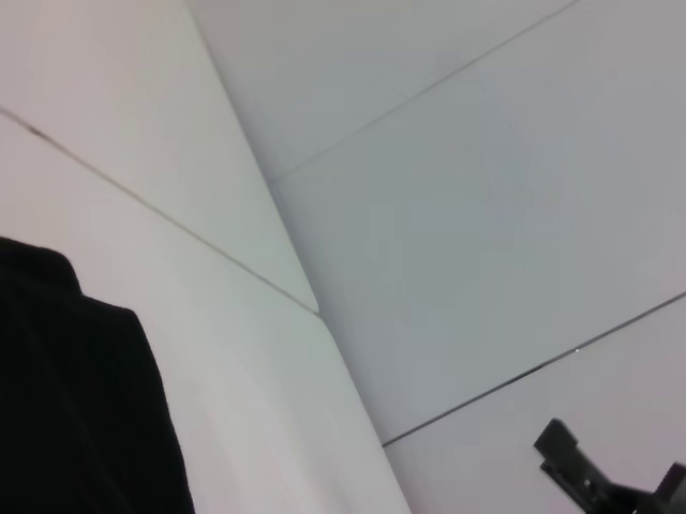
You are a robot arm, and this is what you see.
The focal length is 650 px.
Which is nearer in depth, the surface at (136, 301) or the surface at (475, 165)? The surface at (136, 301)
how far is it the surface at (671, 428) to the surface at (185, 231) 530 mm
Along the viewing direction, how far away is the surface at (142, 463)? 276 mm
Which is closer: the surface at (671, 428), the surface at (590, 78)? The surface at (671, 428)
